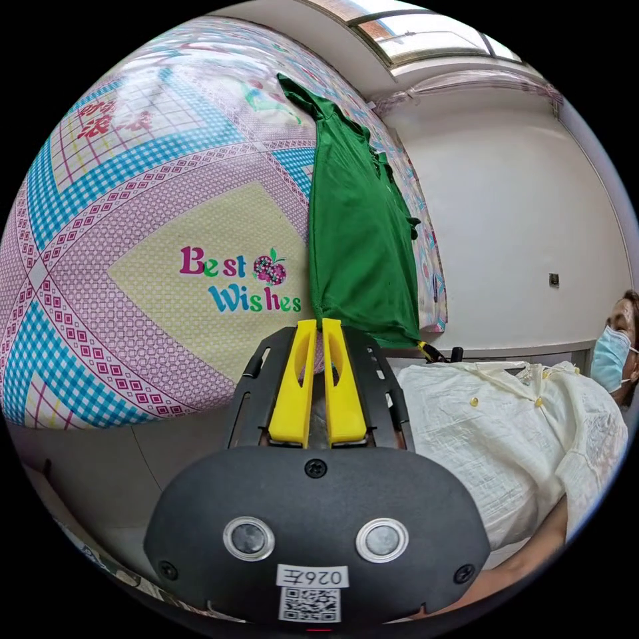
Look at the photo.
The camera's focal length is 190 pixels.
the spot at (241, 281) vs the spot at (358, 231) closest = The spot at (241, 281)
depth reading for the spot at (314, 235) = 217 millimetres
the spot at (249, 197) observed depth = 161 millimetres
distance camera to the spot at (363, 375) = 84 millimetres
